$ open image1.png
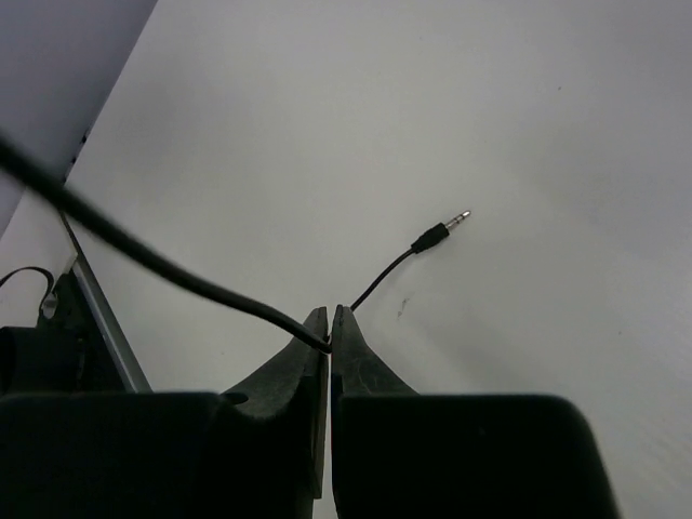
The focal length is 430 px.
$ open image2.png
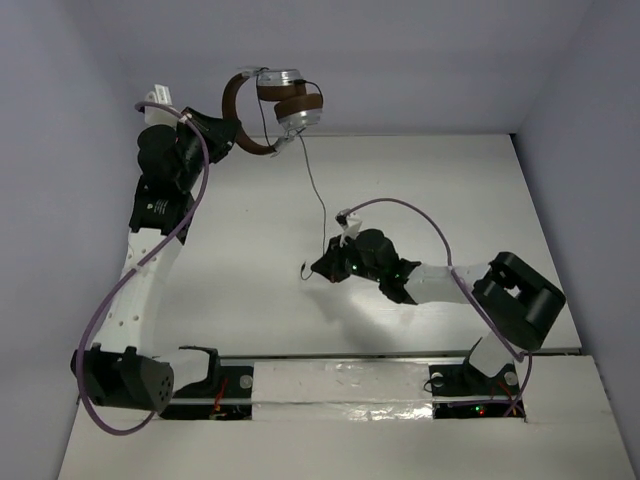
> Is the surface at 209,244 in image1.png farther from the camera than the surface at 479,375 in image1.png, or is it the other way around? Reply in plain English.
The surface at 209,244 in image1.png, I'd say.
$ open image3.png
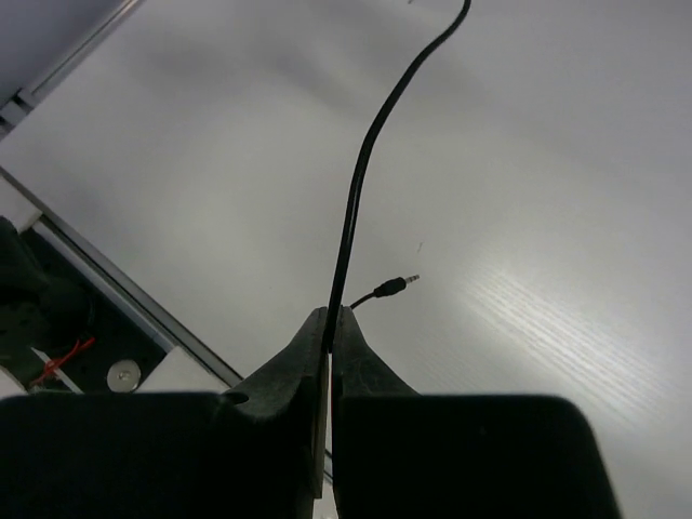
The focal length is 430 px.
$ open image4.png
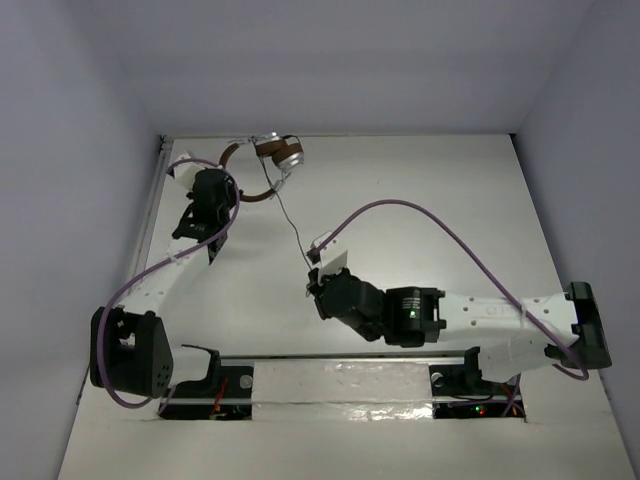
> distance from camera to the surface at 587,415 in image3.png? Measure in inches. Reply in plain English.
The camera is 13.2 inches from the surface at 587,415 in image3.png.
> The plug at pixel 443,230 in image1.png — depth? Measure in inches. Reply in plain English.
Somewhere near 8.4 inches.
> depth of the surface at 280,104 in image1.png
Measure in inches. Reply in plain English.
It's roughly 12.0 inches from the lens.
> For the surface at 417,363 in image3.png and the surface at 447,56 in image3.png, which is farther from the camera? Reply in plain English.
The surface at 447,56 in image3.png.
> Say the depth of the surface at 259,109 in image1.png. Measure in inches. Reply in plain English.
12.5 inches, roughly.
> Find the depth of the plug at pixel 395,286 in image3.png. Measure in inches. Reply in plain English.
14.9 inches, roughly.
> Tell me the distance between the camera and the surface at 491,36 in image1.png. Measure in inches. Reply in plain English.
8.7 inches or so.
